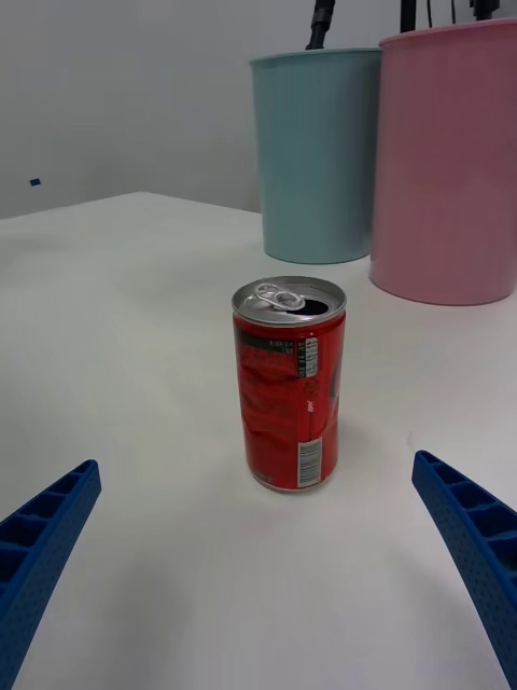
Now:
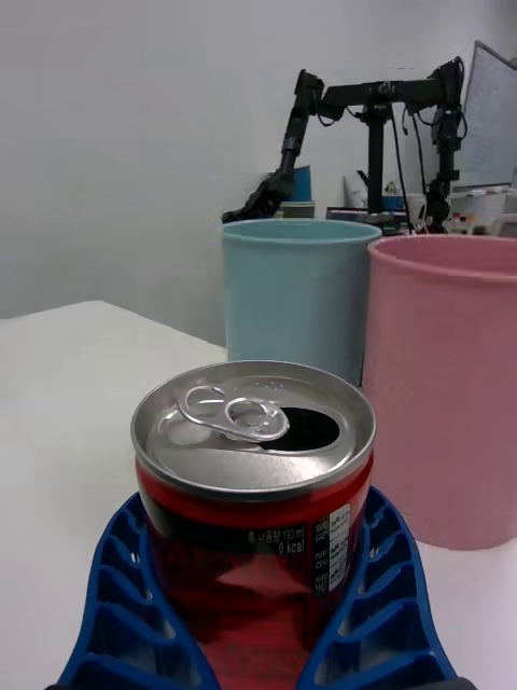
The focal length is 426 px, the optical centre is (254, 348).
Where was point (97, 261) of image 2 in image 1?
[137, 173]
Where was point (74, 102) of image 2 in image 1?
[105, 4]
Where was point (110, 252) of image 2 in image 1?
[148, 164]
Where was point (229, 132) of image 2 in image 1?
[260, 34]
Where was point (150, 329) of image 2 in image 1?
[191, 206]
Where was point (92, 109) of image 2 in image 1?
[122, 11]
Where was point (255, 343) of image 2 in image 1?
[284, 160]
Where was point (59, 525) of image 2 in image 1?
[130, 303]
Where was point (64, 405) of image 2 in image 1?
[123, 249]
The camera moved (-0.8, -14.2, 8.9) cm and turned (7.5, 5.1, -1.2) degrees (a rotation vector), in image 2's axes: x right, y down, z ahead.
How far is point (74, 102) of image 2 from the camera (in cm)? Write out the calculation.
Match in image 1: (105, 4)
Lens distortion: too large to triangulate
Depth ≈ 130.2 cm
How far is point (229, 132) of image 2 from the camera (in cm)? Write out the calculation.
Match in image 1: (260, 34)
Lens distortion: too large to triangulate
Depth ≈ 178.2 cm
